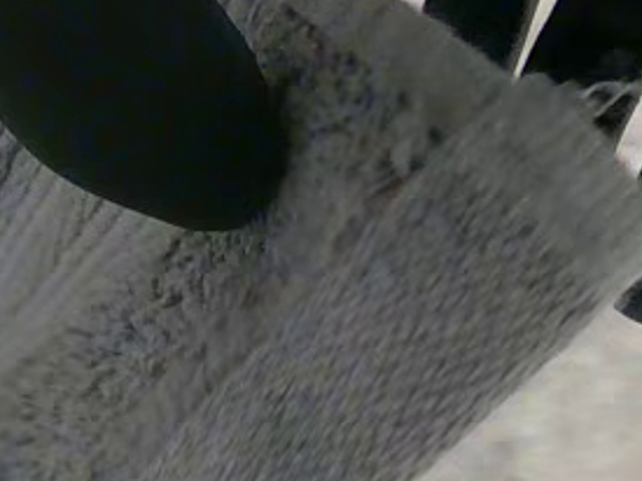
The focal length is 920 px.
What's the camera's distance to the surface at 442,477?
It's about 60.2 centimetres away.

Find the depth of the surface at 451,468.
About 60.4 centimetres.

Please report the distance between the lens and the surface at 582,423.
Approximately 59.7 centimetres.

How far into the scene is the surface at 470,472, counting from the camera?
The camera is 59.9 centimetres from the surface at 470,472.

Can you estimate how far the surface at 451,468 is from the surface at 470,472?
I'd say 1.3 centimetres.

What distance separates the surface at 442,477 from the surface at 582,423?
The distance is about 10.0 centimetres.

